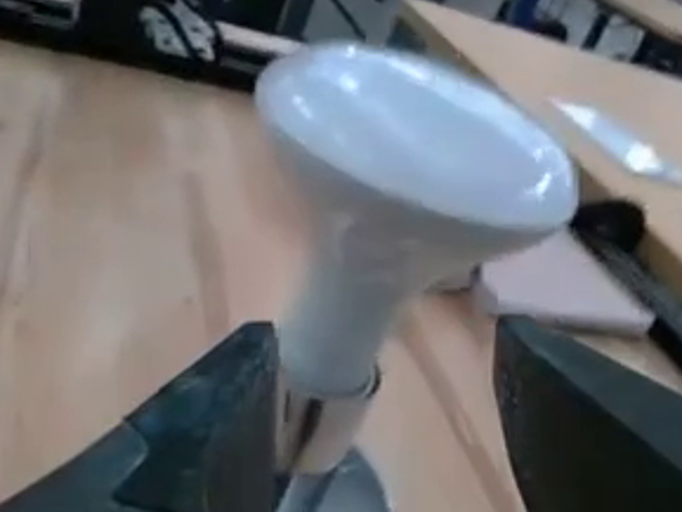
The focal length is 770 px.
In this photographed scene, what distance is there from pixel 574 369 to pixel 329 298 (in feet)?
0.464

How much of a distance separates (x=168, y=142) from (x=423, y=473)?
30.0 centimetres

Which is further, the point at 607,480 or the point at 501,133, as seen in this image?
the point at 501,133

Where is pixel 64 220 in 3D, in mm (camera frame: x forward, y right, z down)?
(411, -150, -19)

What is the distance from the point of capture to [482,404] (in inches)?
15.93

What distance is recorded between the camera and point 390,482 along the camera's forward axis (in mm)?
335

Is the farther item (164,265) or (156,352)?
(164,265)

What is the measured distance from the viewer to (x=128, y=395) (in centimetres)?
32.3

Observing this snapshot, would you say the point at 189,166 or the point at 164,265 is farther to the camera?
the point at 189,166

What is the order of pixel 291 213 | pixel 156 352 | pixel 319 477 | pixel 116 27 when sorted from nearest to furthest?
pixel 319 477, pixel 156 352, pixel 291 213, pixel 116 27

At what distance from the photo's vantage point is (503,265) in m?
0.518

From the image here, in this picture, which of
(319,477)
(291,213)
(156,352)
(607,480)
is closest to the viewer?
(607,480)

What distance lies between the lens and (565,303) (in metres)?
0.504

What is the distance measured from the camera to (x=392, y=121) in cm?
19.8

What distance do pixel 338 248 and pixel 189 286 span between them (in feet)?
0.694

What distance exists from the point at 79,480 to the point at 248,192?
0.452 m

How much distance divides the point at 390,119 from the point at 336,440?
11.3 centimetres

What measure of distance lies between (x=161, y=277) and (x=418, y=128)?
0.234 m

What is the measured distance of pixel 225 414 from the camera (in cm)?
8.1

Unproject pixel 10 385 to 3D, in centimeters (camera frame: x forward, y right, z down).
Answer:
(30.4, -13.2, 5.2)

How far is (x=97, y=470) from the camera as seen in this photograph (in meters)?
0.068

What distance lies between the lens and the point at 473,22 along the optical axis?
1174 mm

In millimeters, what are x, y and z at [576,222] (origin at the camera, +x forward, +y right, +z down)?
(620, 187, -27)
